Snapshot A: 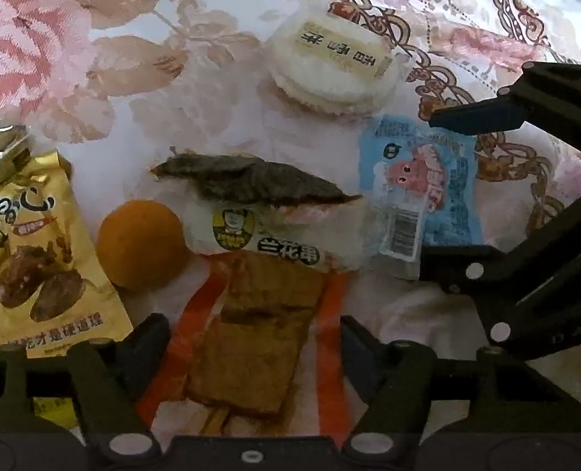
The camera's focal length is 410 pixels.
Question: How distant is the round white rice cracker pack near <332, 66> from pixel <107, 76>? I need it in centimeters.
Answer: approx. 12.7 cm

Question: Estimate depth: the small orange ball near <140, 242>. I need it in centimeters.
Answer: approx. 14.7 cm

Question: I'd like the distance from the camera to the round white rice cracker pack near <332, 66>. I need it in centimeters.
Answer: approx. 21.0 cm

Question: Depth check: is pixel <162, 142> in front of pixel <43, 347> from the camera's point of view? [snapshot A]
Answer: no

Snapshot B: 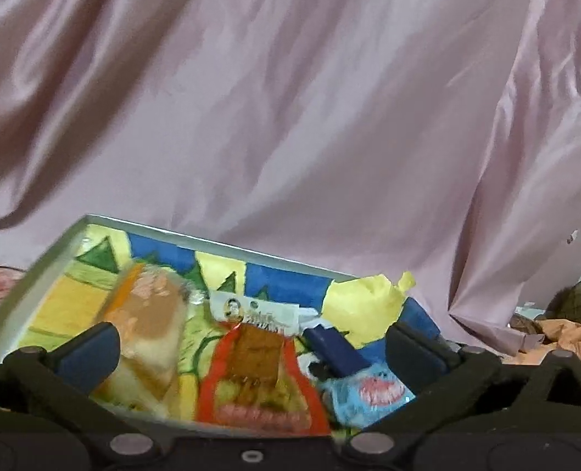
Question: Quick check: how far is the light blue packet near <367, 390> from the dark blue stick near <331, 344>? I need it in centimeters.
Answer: approx. 7.4 cm

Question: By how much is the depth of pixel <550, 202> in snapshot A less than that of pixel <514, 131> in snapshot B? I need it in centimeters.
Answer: 35.0 cm

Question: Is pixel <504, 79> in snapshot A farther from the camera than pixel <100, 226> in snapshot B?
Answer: no

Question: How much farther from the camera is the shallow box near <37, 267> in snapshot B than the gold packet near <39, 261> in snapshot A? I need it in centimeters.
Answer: 11.9 cm

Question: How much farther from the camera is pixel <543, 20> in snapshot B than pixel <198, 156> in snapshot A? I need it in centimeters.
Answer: 31.5 cm

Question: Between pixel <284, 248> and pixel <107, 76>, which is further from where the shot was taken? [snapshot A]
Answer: pixel <107, 76>

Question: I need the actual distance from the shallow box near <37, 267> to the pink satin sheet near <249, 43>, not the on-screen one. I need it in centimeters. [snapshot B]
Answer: approx. 32.9 cm

